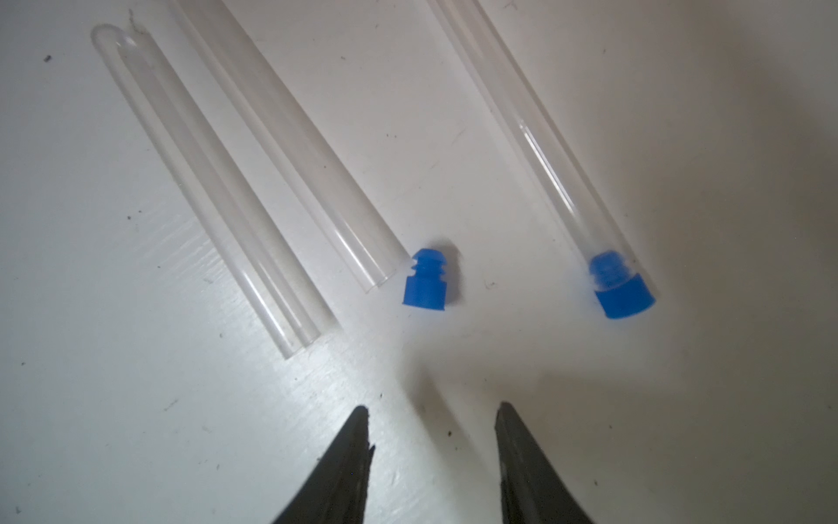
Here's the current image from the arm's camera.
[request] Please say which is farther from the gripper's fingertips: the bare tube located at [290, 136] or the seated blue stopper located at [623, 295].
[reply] the bare tube
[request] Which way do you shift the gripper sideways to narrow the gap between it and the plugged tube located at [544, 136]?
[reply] right
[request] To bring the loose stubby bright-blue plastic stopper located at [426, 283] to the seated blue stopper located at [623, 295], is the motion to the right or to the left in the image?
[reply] right
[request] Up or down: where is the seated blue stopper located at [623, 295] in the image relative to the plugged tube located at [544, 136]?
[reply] down
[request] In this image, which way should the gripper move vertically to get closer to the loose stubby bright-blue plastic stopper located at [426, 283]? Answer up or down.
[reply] up
